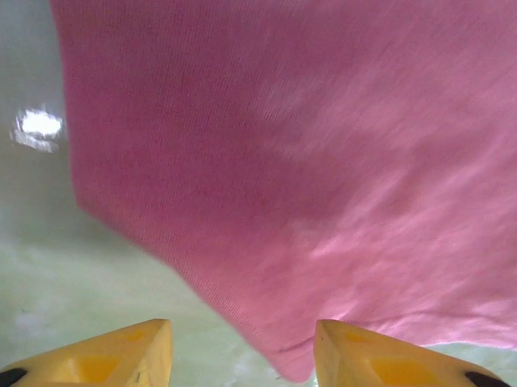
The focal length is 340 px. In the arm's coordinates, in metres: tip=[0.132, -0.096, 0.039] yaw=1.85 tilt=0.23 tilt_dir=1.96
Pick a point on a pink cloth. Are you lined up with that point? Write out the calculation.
Pink cloth: pixel (311, 154)
Spot straight below the gripper: (225, 258)
Gap right in the picture ~ 0.027 m
Gap up in the picture ~ 0.037 m
Picture right, in the arm's axes = (cos(yaw), sin(yaw)) = (cos(1.85), sin(1.85)) = (-0.276, 0.961)
Picture up, in the arm's axes = (-sin(yaw), cos(yaw)) = (-0.961, -0.276)
Move = gap right * picture right + gap up * picture up = 0.027 * (-0.276, 0.961) + 0.037 * (-0.961, -0.276) = (-0.043, 0.016) m
Goal = tip + move = (0.132, -0.096) + (-0.043, 0.016) = (0.089, -0.080) m
Length of the move = sqrt((-0.043)**2 + 0.016**2) = 0.046 m
Lined up (within 0.02 m)? 0.046 >= 0.02, so no
